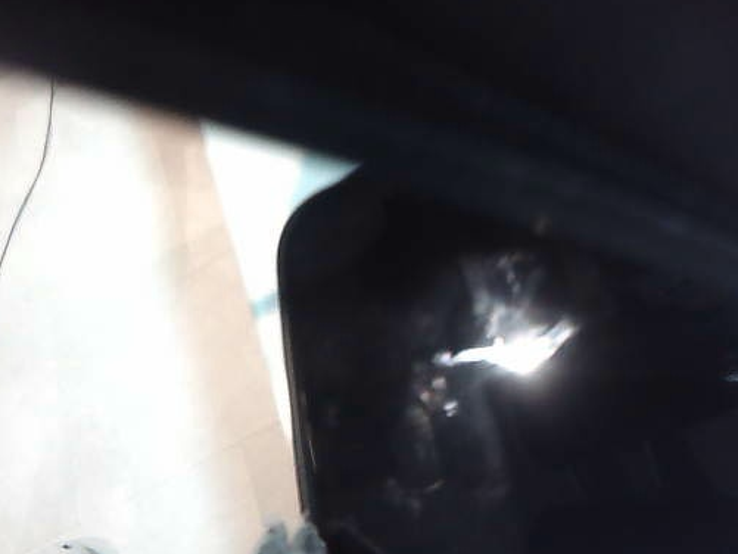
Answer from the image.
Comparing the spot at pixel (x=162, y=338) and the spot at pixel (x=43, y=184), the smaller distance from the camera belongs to the spot at pixel (x=162, y=338).
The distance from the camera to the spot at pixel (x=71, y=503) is 1025 mm.
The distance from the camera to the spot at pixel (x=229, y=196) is 142 mm.
